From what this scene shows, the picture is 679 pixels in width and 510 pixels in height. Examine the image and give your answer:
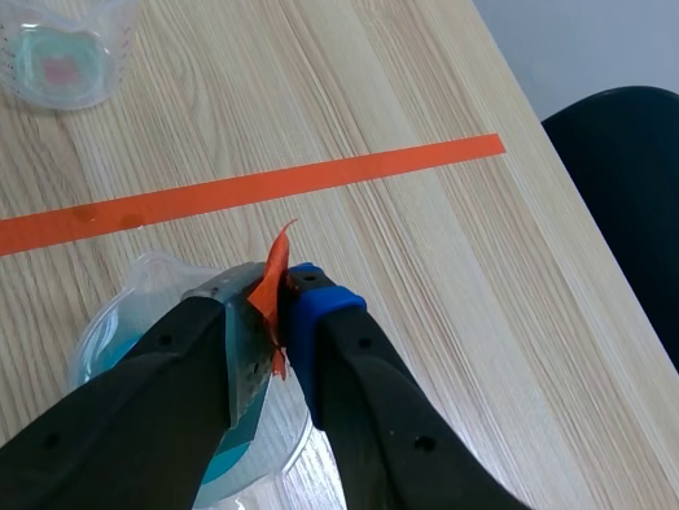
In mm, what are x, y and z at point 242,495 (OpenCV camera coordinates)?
(-51, 127, 263)

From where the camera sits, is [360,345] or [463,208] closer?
[360,345]

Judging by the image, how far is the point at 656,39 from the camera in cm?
90.8

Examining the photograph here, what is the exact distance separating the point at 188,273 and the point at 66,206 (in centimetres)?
7.6

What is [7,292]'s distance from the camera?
0.253 meters

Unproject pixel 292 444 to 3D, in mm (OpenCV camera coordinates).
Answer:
(-27, 106, 280)

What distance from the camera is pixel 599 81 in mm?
1005

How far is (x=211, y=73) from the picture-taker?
14.03 inches

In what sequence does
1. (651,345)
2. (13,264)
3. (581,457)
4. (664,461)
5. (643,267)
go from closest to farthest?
(13,264)
(581,457)
(664,461)
(651,345)
(643,267)

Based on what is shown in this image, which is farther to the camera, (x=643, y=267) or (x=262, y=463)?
(x=643, y=267)

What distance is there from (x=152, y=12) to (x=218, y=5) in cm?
5.1

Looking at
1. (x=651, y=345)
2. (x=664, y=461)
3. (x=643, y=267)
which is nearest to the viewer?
(x=664, y=461)

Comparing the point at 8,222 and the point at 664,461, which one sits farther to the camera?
the point at 664,461

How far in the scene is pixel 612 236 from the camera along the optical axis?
48.7cm

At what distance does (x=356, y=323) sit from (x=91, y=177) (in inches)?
9.88

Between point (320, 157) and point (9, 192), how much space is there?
19.5 centimetres

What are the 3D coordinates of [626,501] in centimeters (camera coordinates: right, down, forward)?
(21.0, 18.0, 36.4)

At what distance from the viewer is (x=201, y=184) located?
320 millimetres

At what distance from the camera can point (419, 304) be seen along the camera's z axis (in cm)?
35.5

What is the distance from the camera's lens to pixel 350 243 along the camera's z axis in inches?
13.78

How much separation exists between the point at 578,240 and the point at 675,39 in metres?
0.692

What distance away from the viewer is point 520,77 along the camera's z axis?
1039mm

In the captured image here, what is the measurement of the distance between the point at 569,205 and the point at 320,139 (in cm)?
24.0
